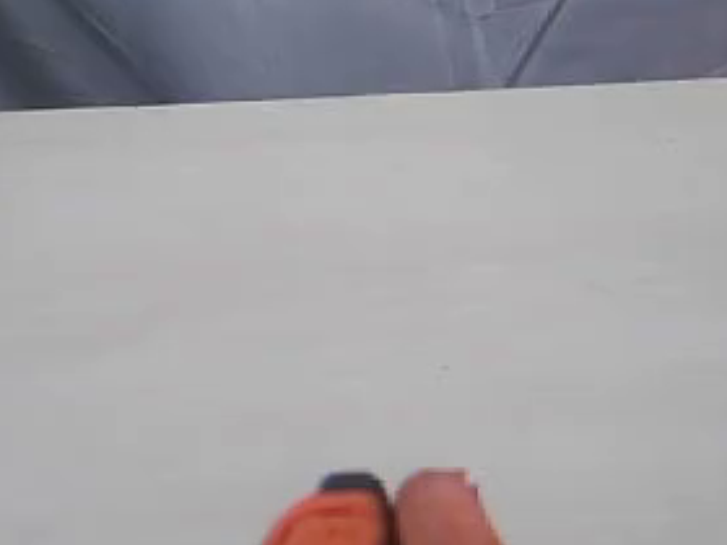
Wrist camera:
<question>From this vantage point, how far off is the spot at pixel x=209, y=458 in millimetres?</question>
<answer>437</answer>
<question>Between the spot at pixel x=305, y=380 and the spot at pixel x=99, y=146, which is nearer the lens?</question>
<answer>spot at pixel x=305, y=380</answer>
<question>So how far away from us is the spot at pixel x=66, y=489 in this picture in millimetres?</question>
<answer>425</answer>
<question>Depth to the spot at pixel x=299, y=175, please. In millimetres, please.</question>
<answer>618</answer>
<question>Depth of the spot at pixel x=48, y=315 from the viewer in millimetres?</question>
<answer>517</answer>
